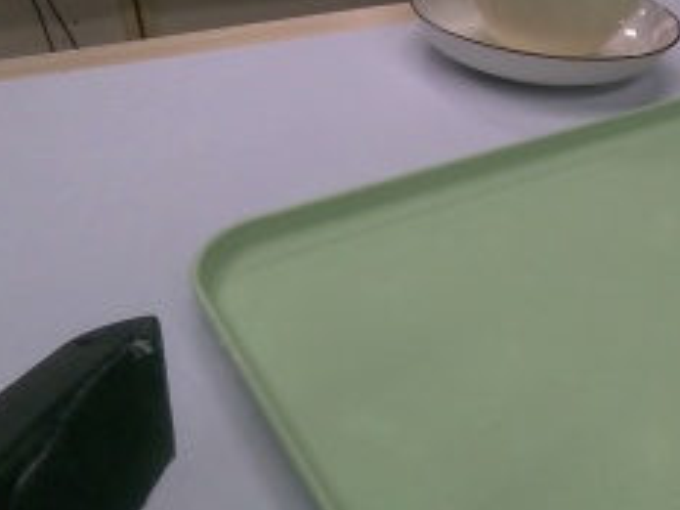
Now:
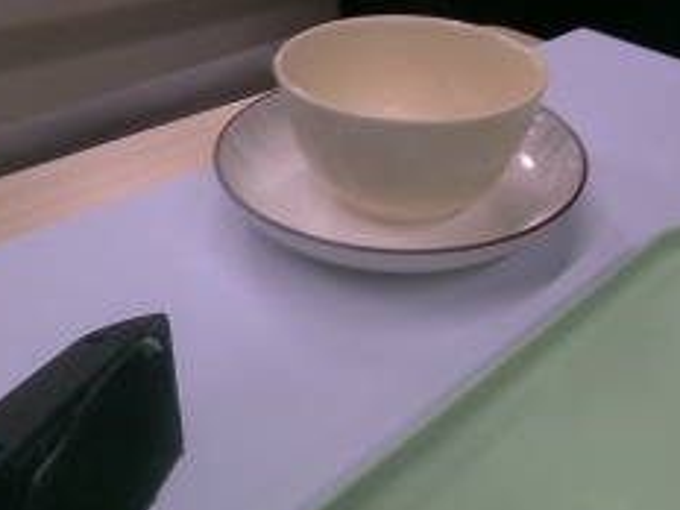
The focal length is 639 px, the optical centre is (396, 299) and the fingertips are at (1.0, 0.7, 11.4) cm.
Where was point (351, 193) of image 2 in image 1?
[506, 30]
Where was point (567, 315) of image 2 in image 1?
[644, 109]
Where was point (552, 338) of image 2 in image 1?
[631, 122]
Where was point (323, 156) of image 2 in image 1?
out of view
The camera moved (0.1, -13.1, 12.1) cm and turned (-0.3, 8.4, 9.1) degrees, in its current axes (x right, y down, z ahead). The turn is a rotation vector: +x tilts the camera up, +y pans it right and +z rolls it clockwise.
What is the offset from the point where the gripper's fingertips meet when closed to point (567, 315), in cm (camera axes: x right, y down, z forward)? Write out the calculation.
Match in image 1: (644, 109)
Lens distortion: small
Corrected for the turn = (644, 109) rotated by (0.3, -8.4, -9.1) degrees = (510, 85)
Shift in y = 85 - 315 = -230 px
Pixels from centre = 85 - 299 = -214 px
Depth = (focal length * move down - pixels from centre * move ahead) / shift = (639 * (-13.1) - (-214) * 12.1) / (-230) = (-8370.9 - (-2589.4)) / (-230) = -5781.5 / (-230) = 25.1 cm
Right of the camera = (x - centre x) * depth / focal length = (567 - 396) * 25.1 / 639 = 6.7 cm
Down from the camera = (y - centre y) * depth / focal length = (315 - 299) * 25.1 / 639 = 0.6 cm
From the fingertips = (right, down, depth) - fingertips = (6.7, 0.6, 25.1) - (1.0, 0.7, 11.4) = (5.7, -0.1, 13.7) cm
Would closing now pinch that exact spot? no
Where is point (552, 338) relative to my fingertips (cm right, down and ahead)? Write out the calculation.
Match in image 1: (631, 122)
Lens distortion: small
Corrected for the turn = (631, 122) rotated by (0.3, -8.4, -9.1) degrees = (501, 99)
Shift in y = 99 - 338 = -239 px
Pixels from centre = 99 - 299 = -200 px
Depth = (focal length * move down - pixels from centre * move ahead) / shift = (639 * (-13.1) - (-200) * 12.1) / (-239) = (-8370.9 - (-2420)) / (-239) = -5950.9 / (-239) = 24.9 cm
Right of the camera = (x - centre x) * depth / focal length = (552 - 396) * 24.9 / 639 = 6.1 cm
Down from the camera = (y - centre y) * depth / focal length = (338 - 299) * 24.9 / 639 = 1.5 cm
From the fingertips = (right, down, depth) - fingertips = (6.1, 1.5, 24.9) - (1.0, 0.7, 11.4) = (5.1, 0.8, 13.5) cm
Would closing now pinch that exact spot? no
